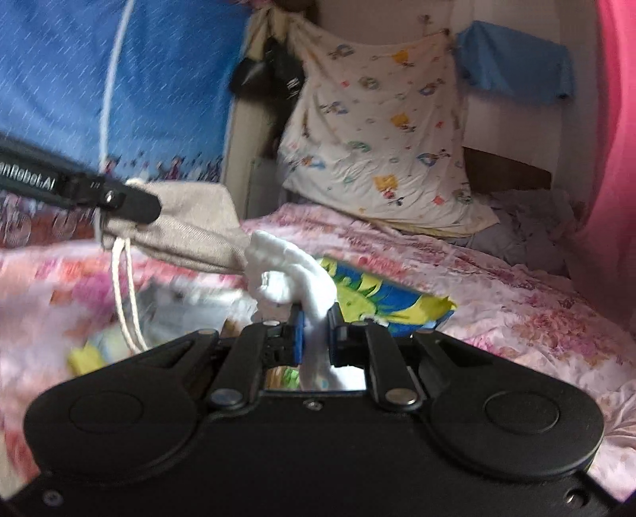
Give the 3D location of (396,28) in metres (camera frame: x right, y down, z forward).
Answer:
(0.578, -1.767, 1.724)

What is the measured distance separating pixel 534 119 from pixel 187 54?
216.3 centimetres

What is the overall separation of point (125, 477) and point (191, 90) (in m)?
1.630

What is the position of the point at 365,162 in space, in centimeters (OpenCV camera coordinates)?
(25.5, -55.8, 163.1)

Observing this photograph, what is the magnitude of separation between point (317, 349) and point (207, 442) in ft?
0.263

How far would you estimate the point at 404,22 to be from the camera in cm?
169.6

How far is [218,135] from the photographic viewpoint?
1.564 metres

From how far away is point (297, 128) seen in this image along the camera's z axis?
165.7cm

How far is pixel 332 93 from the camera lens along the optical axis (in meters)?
1.732

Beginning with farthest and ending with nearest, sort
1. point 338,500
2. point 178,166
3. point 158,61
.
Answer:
point 178,166 → point 158,61 → point 338,500

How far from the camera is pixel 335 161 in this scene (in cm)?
162.9

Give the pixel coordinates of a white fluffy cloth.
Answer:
[290,275]

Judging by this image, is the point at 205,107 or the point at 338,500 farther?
the point at 205,107

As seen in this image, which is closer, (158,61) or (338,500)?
(338,500)

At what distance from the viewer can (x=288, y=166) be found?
60.94 inches

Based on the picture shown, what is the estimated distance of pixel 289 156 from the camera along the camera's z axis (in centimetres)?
157.3

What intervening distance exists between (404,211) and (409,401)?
135.9 centimetres

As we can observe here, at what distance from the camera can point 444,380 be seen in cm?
6.3
